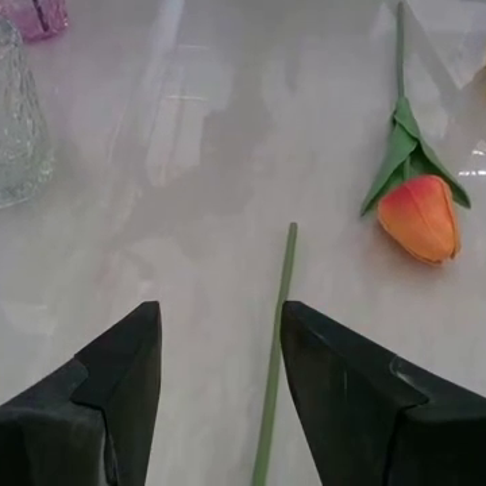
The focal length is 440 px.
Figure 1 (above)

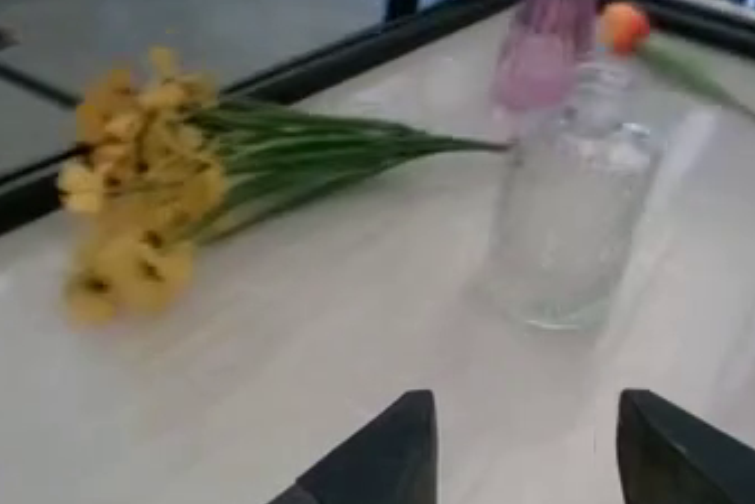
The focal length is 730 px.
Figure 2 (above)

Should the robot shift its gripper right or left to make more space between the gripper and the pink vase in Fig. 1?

Right.

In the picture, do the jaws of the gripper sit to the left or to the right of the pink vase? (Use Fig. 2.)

Left.

